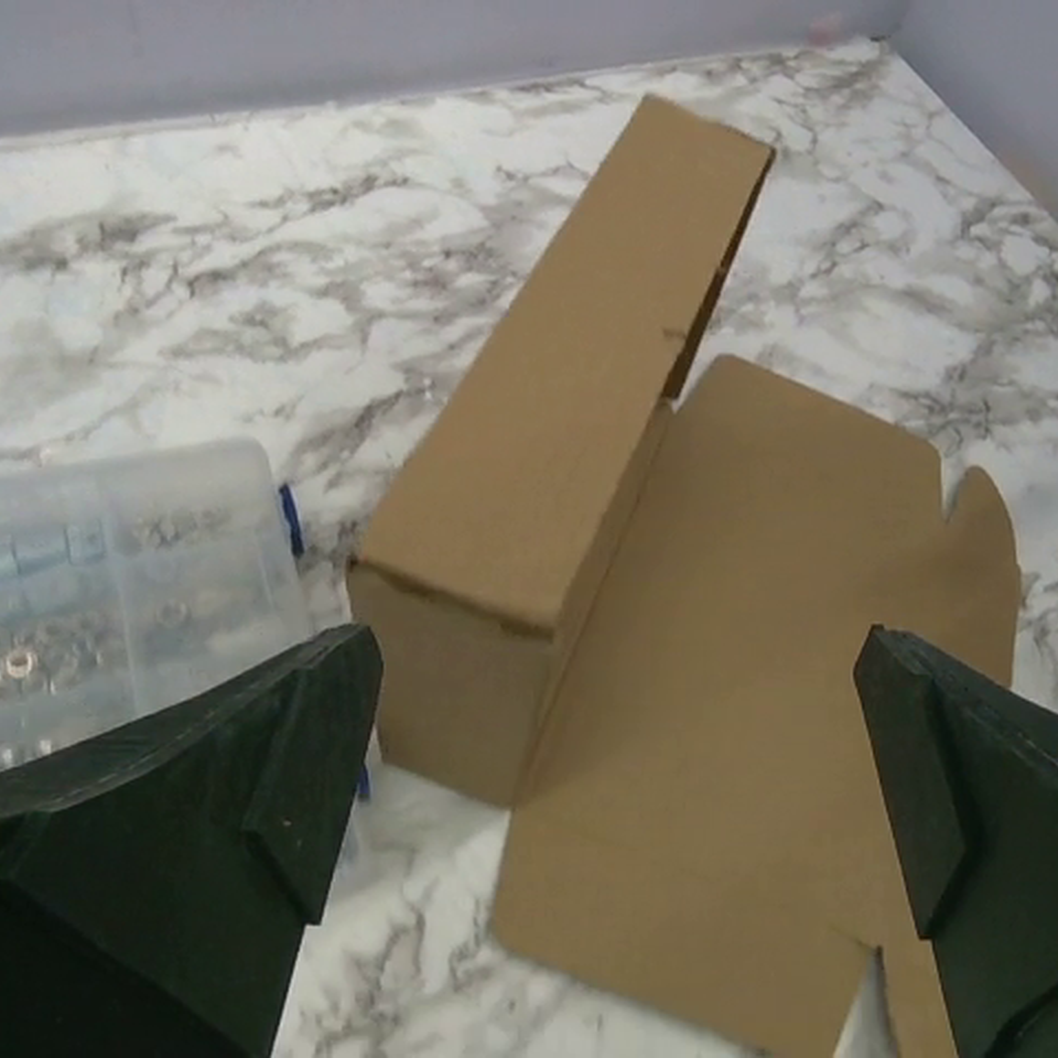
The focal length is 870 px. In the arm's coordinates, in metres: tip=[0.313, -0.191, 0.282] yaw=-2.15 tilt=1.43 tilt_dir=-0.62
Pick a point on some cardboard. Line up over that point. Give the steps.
Cardboard: pixel (486, 549)
Where the gripper would land: (472, 899)
Error right in the image ≈ -0.020 m
Error up in the image ≈ 0.062 m
Image right, in the arm's axes = (cos(yaw), sin(yaw)) = (cos(-2.15), sin(-2.15)) = (-0.547, -0.837)
Image up, in the arm's axes = (-sin(yaw), cos(yaw)) = (0.837, -0.547)
Move = error right × image right + error up × image up = -0.020 × (-0.547, -0.837) + 0.062 × (0.837, -0.547) = (0.063, -0.017) m
Target = tip + move = (0.313, -0.191) + (0.063, -0.017) = (0.376, -0.208) m
Length of the move = √(0.063² + (-0.017)²) = 0.065 m
Lined up before moving (within 0.02 m)? 0.065 ≥ 0.02, so no
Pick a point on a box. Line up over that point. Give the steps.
Box: pixel (657, 704)
Where the gripper would land: (472, 899)
Error right in the image ≈ 0.081 m
Error up in the image ≈ 0.095 m
Image right, in the arm's axes = (cos(yaw), sin(yaw)) = (cos(-2.15), sin(-2.15)) = (-0.547, -0.837)
Image up, in the arm's axes = (-sin(yaw), cos(yaw)) = (0.837, -0.547)
Move = error right × image right + error up × image up = 0.081 × (-0.547, -0.837) + 0.095 × (0.837, -0.547) = (0.035, -0.120) m
Target = tip + move = (0.313, -0.191) + (0.035, -0.120) = (0.348, -0.311) m
Length of the move = √(0.035² + (-0.120)²) = 0.125 m
Lined up before moving (within 0.02 m)? 0.125 ≥ 0.02, so no
